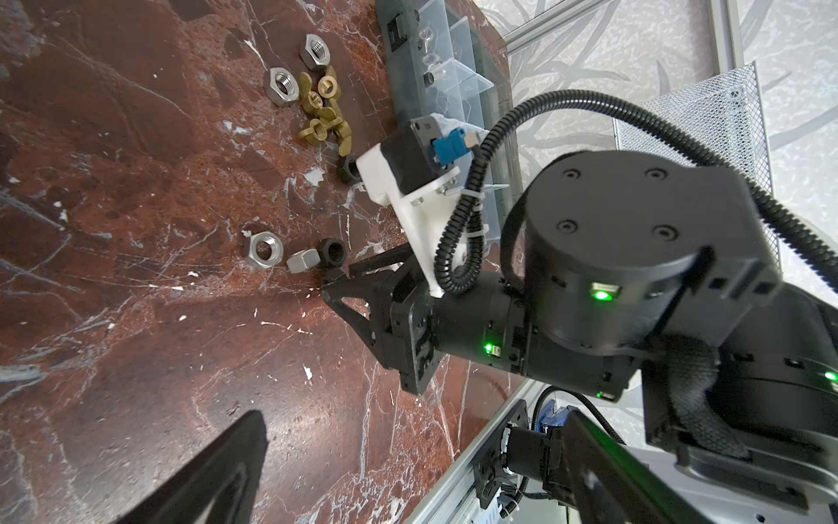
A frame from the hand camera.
Tell me if the tool tip is pointed at the black nut at column 333, row 249 with no more than 1in of miss. Reply YES or NO.
=> NO
